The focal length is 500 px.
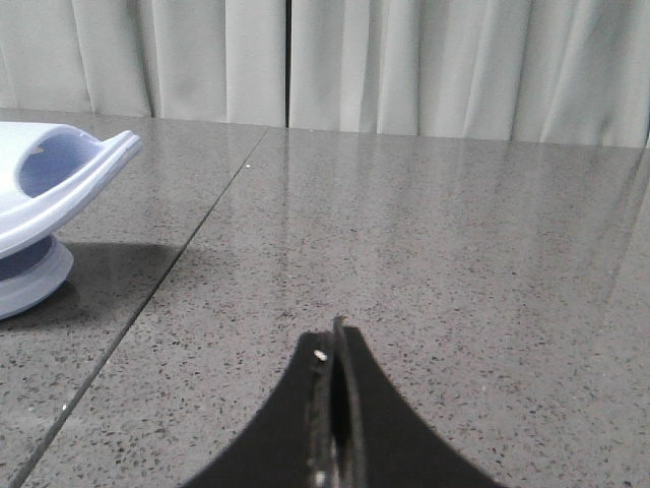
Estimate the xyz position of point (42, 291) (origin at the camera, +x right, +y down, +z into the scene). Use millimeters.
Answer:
(-154, 33, 279)

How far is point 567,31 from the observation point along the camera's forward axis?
0.651 meters

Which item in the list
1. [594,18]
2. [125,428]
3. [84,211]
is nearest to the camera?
[125,428]

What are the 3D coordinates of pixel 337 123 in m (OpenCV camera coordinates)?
(0.023, -0.158, 0.728)

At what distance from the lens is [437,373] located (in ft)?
0.829

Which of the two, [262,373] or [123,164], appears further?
[123,164]

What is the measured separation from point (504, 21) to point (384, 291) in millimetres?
483

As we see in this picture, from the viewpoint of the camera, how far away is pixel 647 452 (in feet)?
0.698

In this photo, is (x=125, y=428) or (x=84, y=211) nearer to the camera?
(x=125, y=428)

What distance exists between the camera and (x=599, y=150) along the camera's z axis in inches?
27.35

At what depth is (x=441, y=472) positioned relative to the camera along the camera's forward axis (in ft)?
0.205

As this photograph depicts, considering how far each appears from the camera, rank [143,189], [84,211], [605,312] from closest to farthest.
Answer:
[605,312] → [84,211] → [143,189]

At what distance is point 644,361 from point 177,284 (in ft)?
0.890

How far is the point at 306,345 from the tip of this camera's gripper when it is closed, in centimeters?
1.6

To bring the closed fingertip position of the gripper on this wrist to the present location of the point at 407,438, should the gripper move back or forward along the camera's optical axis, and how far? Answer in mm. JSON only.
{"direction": "back", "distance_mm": 45}

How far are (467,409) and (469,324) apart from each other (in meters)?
0.070

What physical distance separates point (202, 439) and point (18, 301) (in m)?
0.137

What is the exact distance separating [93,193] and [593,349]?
28.0cm

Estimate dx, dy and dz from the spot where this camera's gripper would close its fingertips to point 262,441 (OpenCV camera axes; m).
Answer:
(-0.011, -0.002, -0.045)

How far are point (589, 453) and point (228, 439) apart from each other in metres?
0.151

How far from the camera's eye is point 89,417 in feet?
0.709

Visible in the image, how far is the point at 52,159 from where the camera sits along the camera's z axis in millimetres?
294

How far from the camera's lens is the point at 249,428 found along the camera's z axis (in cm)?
7.6

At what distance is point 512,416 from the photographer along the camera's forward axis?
0.229 meters

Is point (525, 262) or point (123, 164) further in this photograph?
point (525, 262)

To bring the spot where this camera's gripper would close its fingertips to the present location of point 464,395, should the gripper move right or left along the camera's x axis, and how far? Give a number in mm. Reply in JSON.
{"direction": "right", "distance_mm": 65}

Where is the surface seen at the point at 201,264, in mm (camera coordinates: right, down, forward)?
(-82, 22, 342)
